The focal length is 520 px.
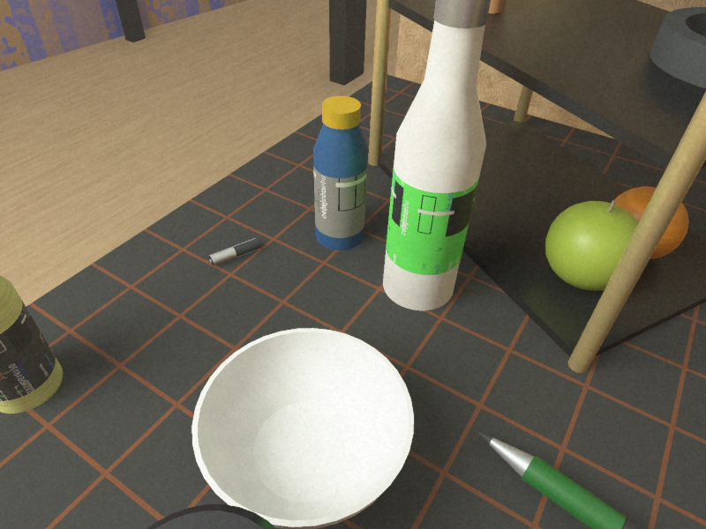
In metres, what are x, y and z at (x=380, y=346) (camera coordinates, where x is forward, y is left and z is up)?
(0.391, -0.021, -0.062)

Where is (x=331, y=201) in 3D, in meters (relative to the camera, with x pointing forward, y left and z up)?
(0.435, 0.018, 0.053)

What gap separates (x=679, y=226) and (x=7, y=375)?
1.635 feet

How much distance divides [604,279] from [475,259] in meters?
0.108

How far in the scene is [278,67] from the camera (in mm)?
2343

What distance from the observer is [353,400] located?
1.124ft

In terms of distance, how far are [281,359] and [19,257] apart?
1.332 metres

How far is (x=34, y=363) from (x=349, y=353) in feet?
0.659

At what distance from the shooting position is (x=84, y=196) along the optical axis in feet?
5.209

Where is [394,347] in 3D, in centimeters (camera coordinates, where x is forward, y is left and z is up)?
(39.1, -3.1, -6.3)

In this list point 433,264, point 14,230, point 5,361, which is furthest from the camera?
point 14,230

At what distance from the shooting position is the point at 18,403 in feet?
1.105

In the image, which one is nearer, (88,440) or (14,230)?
(88,440)

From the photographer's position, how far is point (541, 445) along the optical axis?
0.336 meters

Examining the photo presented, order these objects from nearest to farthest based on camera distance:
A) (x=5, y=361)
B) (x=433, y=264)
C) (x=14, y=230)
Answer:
(x=5, y=361) < (x=433, y=264) < (x=14, y=230)

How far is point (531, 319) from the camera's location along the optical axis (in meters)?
0.415

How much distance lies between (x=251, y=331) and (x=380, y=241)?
0.498 feet

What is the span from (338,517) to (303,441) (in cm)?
7.9

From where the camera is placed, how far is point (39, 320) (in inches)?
15.79

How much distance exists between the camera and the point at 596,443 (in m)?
0.338

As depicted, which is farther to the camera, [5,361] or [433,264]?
[433,264]

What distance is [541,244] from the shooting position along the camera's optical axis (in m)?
0.472
